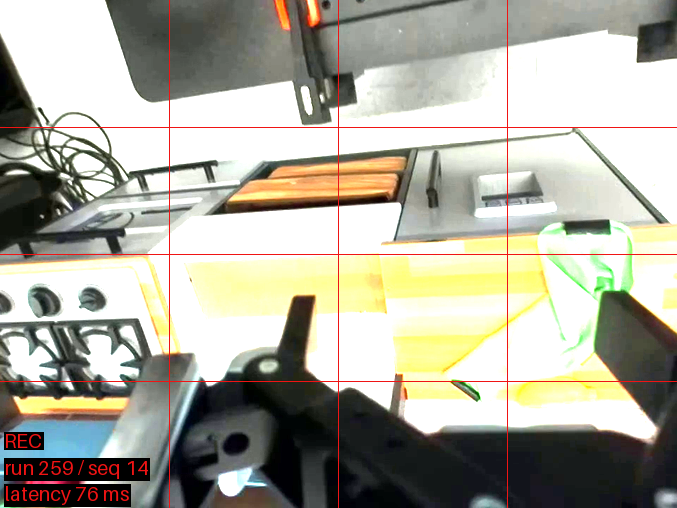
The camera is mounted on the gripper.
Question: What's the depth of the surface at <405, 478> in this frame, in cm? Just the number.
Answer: 7.5

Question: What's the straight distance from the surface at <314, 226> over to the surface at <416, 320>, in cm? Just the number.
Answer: 21.4

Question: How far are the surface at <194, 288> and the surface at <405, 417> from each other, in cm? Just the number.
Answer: 39.3

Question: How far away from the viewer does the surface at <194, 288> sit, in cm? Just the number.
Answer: 85.7

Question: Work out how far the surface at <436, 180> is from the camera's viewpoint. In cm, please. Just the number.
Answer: 86.7

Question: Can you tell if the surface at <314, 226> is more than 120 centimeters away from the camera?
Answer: no

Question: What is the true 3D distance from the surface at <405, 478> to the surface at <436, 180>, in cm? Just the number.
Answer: 82.2

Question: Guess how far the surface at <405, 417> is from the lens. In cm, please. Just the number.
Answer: 72.5

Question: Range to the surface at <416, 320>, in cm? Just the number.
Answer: 68.5

